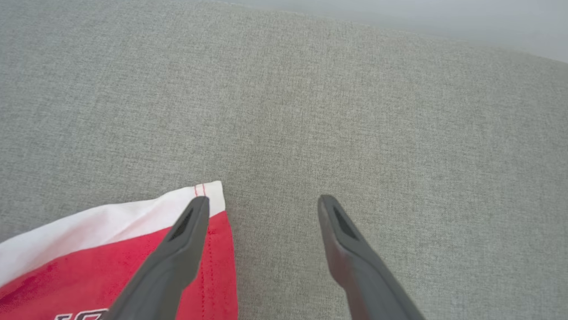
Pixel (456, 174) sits 192 mm from the camera.
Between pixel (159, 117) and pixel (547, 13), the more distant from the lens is pixel (547, 13).
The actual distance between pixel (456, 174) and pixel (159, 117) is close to 208 mm.
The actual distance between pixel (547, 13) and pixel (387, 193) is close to 331 mm.
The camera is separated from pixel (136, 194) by 162 mm.
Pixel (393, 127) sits 199 mm from the camera.
